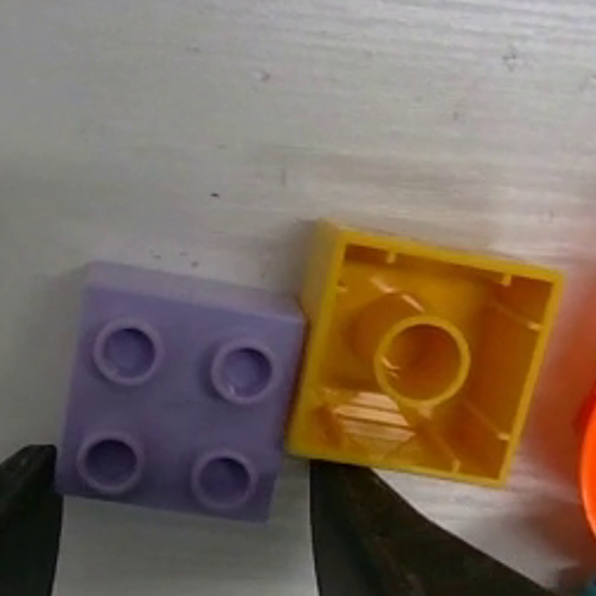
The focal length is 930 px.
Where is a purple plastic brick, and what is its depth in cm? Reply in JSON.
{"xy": [185, 367], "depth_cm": 13.1}
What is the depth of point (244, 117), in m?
0.14
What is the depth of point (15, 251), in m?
0.14
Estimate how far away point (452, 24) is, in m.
0.14
